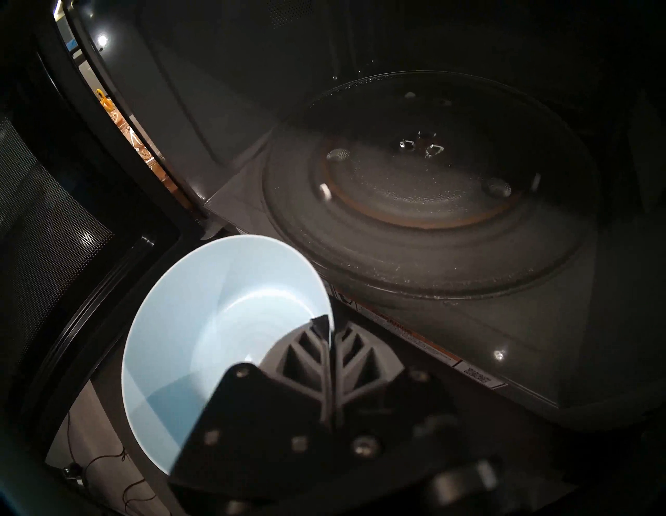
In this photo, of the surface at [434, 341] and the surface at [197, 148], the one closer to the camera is the surface at [434, 341].
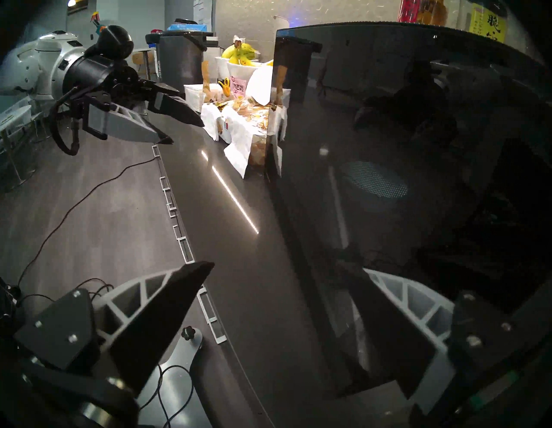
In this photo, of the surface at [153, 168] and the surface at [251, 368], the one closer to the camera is the surface at [251, 368].
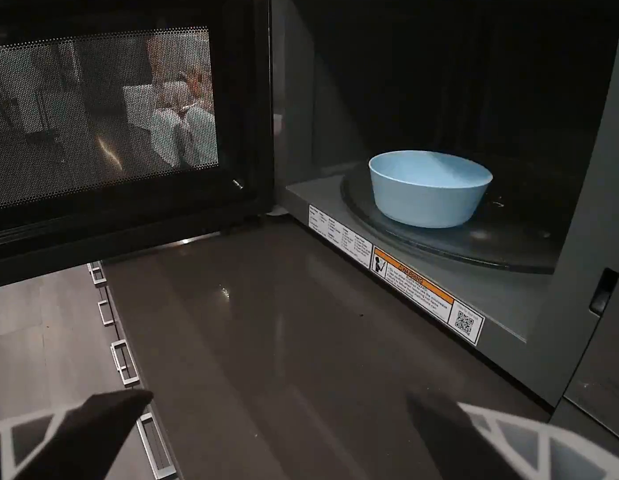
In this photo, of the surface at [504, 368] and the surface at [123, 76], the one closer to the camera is the surface at [504, 368].
